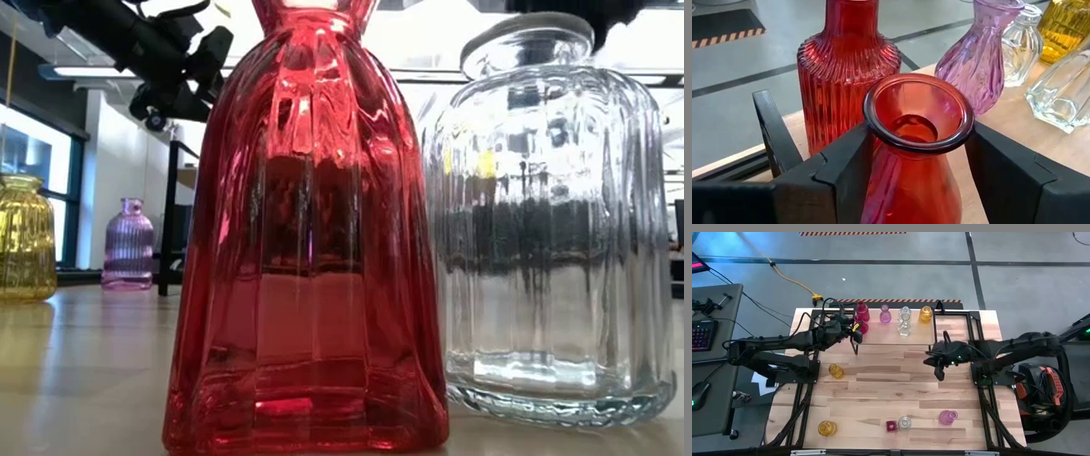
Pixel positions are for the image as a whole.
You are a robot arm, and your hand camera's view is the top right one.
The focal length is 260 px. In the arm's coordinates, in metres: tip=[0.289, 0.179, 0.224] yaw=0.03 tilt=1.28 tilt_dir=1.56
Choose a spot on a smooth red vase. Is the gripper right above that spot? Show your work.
Smooth red vase: pixel (912, 150)
Going straight down, the gripper lands at: (924, 132)
Offset right in the picture ≈ -0.007 m
Offset up in the picture ≈ -0.020 m
Picture right, in the arm's axes = (cos(yaw), sin(yaw)) = (cos(0.03), sin(0.03)) = (1.000, 0.030)
Picture up, in the arm's axes = (-sin(yaw), cos(yaw)) = (-0.030, 1.000)
Move = offset right * picture right + offset up * picture up = -0.007 * (1.000, 0.030) + (-0.020) * (-0.030, 1.000) = (-0.006, -0.020) m
Target = tip + move = (0.289, 0.179) + (-0.006, -0.020) = (0.283, 0.159) m
Length of the move = sqrt((-0.006)^2 + (-0.020)^2) = 0.021 m
Lined up (within 0.02 m)? 0.021 >= 0.02, so no
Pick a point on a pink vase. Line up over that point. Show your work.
Pink vase: pixel (978, 53)
Going straight down, the gripper lands at: (924, 132)
Offset right in the picture ≈ 0.052 m
Offset up in the picture ≈ 0.096 m
Picture right, in the arm's axes = (cos(yaw), sin(yaw)) = (cos(0.03), sin(0.03)) = (1.000, 0.030)
Picture up, in the arm's axes = (-sin(yaw), cos(yaw)) = (-0.030, 1.000)
Move = offset right * picture right + offset up * picture up = 0.052 * (1.000, 0.030) + 0.096 * (-0.030, 1.000) = (0.049, 0.098) m
Target = tip + move = (0.289, 0.179) + (0.049, 0.098) = (0.338, 0.277) m
Length of the move = sqrt(0.049^2 + 0.098^2) = 0.110 m
Lined up before moving (within 0.02 m)? 0.110 >= 0.02, so no
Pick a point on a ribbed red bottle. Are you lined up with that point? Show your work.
Ribbed red bottle: pixel (846, 61)
Going straight down, the gripper lands at: (924, 132)
Offset right in the picture ≈ -0.038 m
Offset up in the picture ≈ 0.038 m
Picture right, in the arm's axes = (cos(yaw), sin(yaw)) = (cos(0.03), sin(0.03)) = (1.000, 0.030)
Picture up, in the arm's axes = (-sin(yaw), cos(yaw)) = (-0.030, 1.000)
Move = offset right * picture right + offset up * picture up = -0.038 * (1.000, 0.030) + 0.038 * (-0.030, 1.000) = (-0.039, 0.037) m
Target = tip + move = (0.289, 0.179) + (-0.039, 0.037) = (0.250, 0.216) m
Length of the move = sqrt((-0.039)^2 + 0.037^2) = 0.054 m
Lined up (within 0.02 m)? 0.054 >= 0.02, so no
